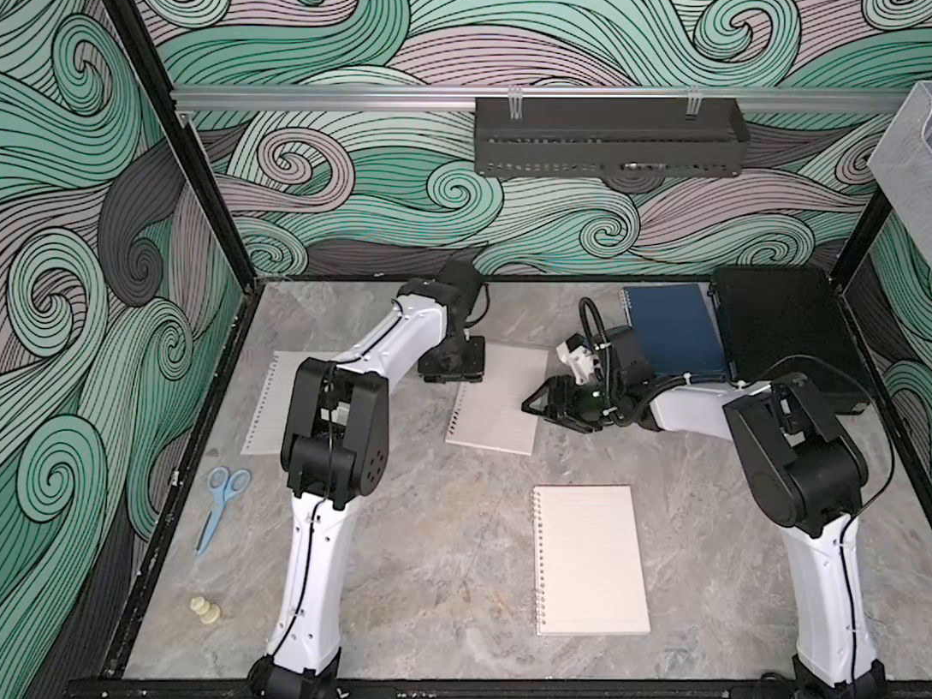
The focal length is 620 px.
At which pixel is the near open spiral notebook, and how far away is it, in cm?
(588, 579), 85.1 cm
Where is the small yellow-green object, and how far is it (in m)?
(208, 612), 0.806 m
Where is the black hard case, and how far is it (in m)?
(843, 376), 0.616 m
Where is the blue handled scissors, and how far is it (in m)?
(225, 484), 0.944 m
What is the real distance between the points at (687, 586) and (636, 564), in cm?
7.4
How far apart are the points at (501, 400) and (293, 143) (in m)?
0.562
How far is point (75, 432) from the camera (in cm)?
79.9
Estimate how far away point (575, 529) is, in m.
0.904
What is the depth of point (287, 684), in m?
0.646
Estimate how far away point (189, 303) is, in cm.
106.9
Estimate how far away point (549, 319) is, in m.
1.170
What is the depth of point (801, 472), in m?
0.572
